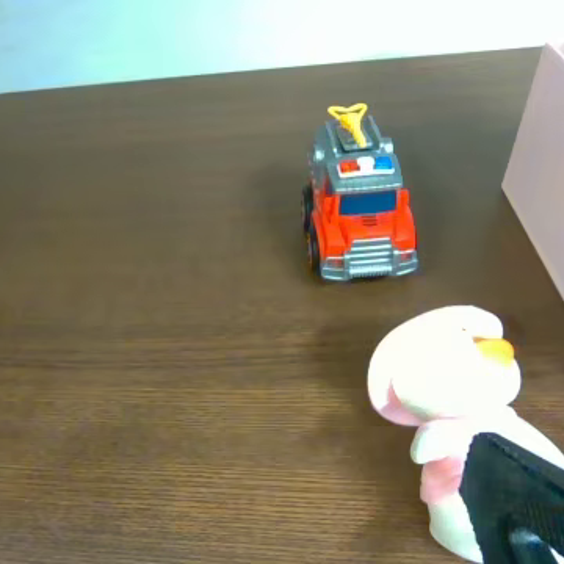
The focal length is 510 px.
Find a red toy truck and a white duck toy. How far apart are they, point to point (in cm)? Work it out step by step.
Red toy truck: at (356, 196), depth: about 28.2 cm
White duck toy: at (442, 368), depth: about 21.4 cm
Difference across the image: about 8.6 cm
Depth difference = 28.2 - 21.4 = 6.8 cm
Total distance = sqrt(difference across the image^2 + depth difference^2) = sqrt(8.6^2 + 6.8^2) = 11.0 cm
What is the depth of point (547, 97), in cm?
29.1
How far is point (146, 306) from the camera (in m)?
0.326
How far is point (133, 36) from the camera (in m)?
0.576
